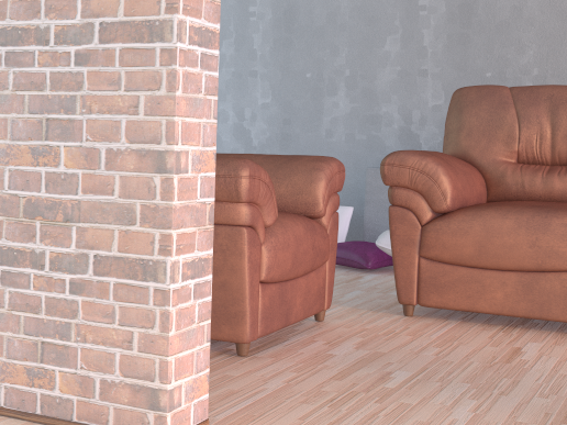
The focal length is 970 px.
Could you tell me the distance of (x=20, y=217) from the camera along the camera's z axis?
7.42 feet

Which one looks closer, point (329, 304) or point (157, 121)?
point (157, 121)

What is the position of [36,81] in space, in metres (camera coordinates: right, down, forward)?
(-0.57, -0.30, 2.22)

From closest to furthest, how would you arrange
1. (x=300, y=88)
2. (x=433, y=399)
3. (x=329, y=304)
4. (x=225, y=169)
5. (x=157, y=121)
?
(x=157, y=121)
(x=433, y=399)
(x=225, y=169)
(x=329, y=304)
(x=300, y=88)

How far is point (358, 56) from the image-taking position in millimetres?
5732

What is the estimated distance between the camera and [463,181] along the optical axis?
158 inches

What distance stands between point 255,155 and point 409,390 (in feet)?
4.39

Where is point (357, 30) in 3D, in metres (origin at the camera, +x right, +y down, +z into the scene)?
(0.43, -1.06, 5.73)

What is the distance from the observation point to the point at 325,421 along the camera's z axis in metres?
2.42

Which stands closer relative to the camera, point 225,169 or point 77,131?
point 77,131

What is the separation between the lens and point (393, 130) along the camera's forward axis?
5.68 m

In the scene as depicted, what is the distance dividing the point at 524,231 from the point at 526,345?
447mm

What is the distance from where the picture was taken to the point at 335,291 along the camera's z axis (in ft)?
14.7

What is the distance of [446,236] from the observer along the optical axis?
3799 mm

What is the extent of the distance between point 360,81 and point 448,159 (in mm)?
1702

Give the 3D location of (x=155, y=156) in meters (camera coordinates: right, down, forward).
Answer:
(-0.28, -0.12, 2.11)

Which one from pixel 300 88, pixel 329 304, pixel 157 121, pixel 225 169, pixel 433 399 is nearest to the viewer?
pixel 157 121

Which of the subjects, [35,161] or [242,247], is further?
[242,247]

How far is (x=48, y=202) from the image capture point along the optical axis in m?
2.23

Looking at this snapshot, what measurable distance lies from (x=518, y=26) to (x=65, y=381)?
3.86 metres

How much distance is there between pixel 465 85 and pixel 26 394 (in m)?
3.78

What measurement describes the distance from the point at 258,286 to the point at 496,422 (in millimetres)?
878

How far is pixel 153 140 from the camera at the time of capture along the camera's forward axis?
211cm
